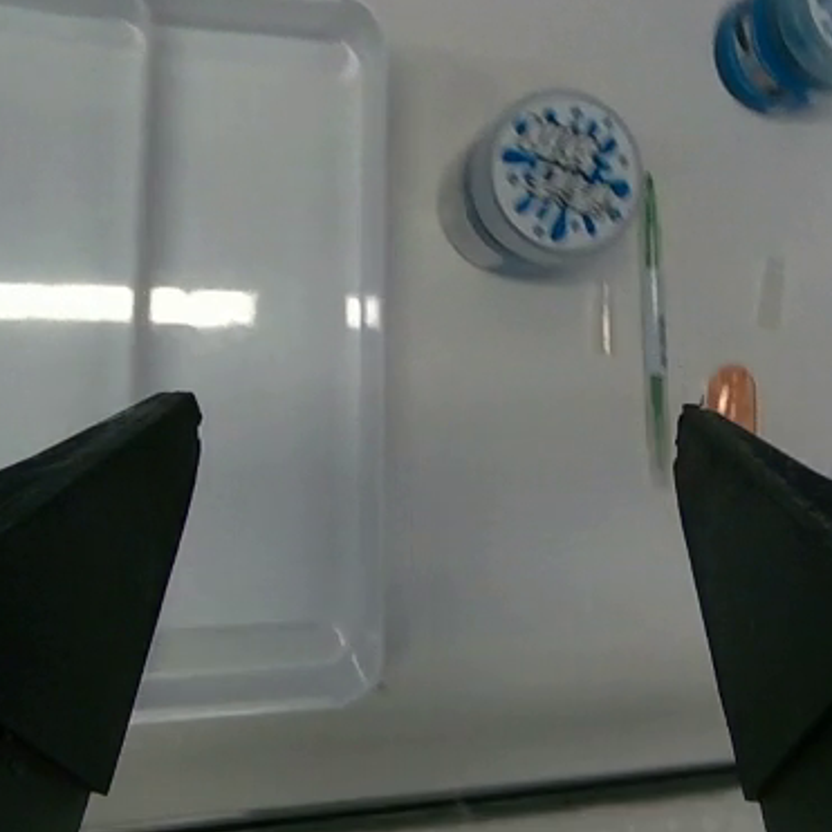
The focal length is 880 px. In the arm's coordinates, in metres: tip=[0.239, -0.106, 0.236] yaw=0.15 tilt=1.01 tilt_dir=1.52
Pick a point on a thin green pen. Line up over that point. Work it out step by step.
Thin green pen: pixel (653, 312)
Spot straight below the gripper: (290, 411)
Gap right in the picture ≈ 0.164 m
Gap up in the picture ≈ 0.047 m
Picture right, in the arm's axes = (cos(yaw), sin(yaw)) = (cos(0.15), sin(0.15)) = (0.989, 0.149)
Picture up, in the arm's axes = (-sin(yaw), cos(yaw)) = (-0.149, 0.989)
Move = gap right · picture right + gap up · picture up = 0.164 · (0.989, 0.149) + 0.047 · (-0.149, 0.989) = (0.155, 0.071) m
Target = tip + move = (0.239, -0.106) + (0.155, 0.071) = (0.394, -0.035) m
Distance to move = √(0.155² + 0.071²) = 0.170 m
Lined up before moving (within 0.02 m)? 0.170 ≥ 0.02, so no
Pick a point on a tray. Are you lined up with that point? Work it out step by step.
Tray: pixel (54, 191)
Spot straight below the gripper: (290, 411)
Gap right in the picture ≈ -0.093 m
Gap up in the picture ≈ 0.083 m
Picture right, in the arm's axes = (cos(yaw), sin(yaw)) = (cos(0.15), sin(0.15)) = (0.989, 0.149)
Picture up, in the arm's axes = (-sin(yaw), cos(yaw)) = (-0.149, 0.989)
Move = gap right · picture right + gap up · picture up = -0.093 · (0.989, 0.149) + 0.083 · (-0.149, 0.989) = (-0.104, 0.068) m
Target = tip + move = (0.239, -0.106) + (-0.104, 0.068) = (0.135, -0.038) m
Distance to move = √((-0.104)² + 0.068²) = 0.124 m
Lined up (within 0.02 m)? 0.124 ≥ 0.02, so no
